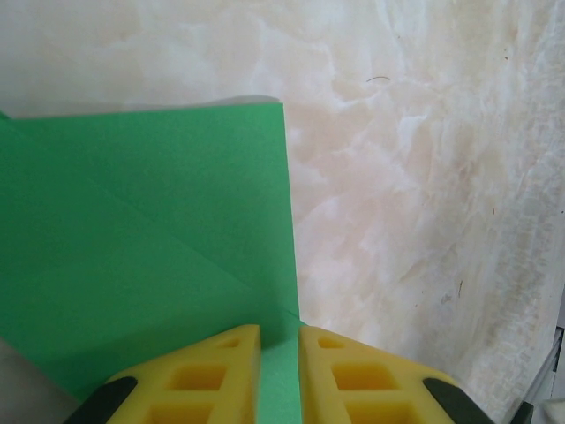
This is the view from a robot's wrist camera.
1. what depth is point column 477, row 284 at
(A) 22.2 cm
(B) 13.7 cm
(A)
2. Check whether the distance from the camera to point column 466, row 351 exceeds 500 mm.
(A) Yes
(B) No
(B)
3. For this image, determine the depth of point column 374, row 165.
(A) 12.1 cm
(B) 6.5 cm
(A)
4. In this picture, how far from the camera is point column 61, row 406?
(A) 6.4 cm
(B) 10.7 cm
(A)
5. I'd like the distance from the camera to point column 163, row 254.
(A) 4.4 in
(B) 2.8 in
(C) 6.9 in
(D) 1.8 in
(B)
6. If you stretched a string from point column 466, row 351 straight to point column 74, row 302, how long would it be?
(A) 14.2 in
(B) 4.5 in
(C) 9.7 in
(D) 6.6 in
(C)
